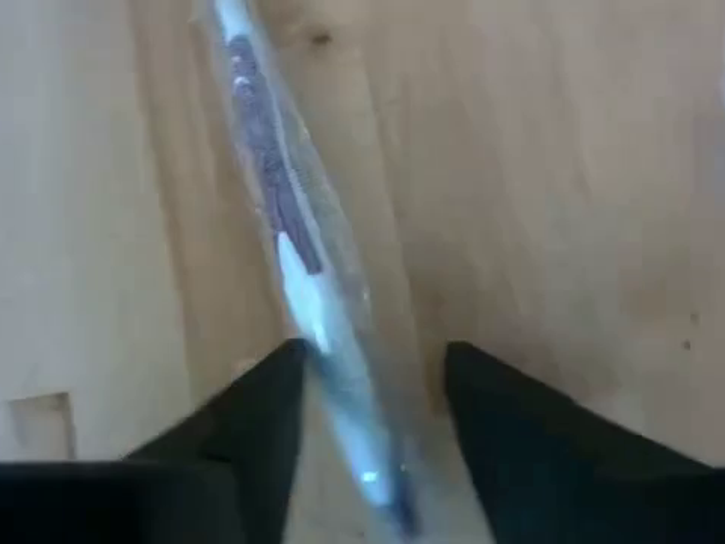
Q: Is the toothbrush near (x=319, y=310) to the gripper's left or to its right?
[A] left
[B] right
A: A
